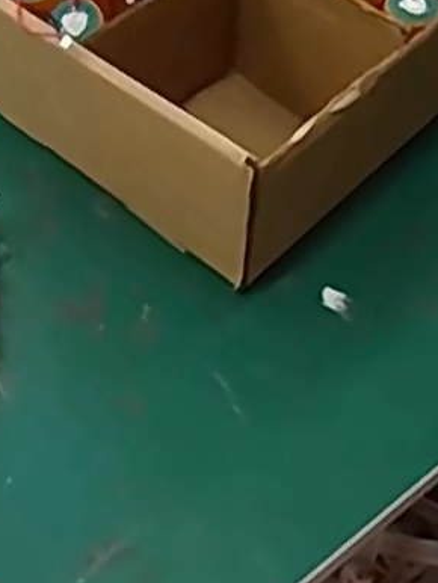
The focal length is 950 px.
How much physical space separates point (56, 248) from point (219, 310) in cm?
7.2

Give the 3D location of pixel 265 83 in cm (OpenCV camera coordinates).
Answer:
(2.0, -9.2, 42.1)

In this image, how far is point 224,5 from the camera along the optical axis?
401 millimetres

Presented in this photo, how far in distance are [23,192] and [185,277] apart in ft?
0.264

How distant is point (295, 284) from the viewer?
382mm

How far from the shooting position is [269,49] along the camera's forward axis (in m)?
0.406

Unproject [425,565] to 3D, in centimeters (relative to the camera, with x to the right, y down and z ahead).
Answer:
(17.0, 22.8, 82.0)

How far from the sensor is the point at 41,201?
39.7 centimetres

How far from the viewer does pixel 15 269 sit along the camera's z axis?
380 mm

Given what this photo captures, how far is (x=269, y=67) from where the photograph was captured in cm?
41.2

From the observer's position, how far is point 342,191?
39.9 cm

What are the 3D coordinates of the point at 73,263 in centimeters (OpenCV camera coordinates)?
(-5.9, -1.1, 38.0)

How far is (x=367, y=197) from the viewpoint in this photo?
1.342 feet

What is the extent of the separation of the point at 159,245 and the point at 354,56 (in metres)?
0.106

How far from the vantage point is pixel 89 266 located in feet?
1.244

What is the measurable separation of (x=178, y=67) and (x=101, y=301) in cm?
11.3

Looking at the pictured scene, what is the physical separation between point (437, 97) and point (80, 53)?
166mm

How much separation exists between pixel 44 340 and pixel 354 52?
0.162m
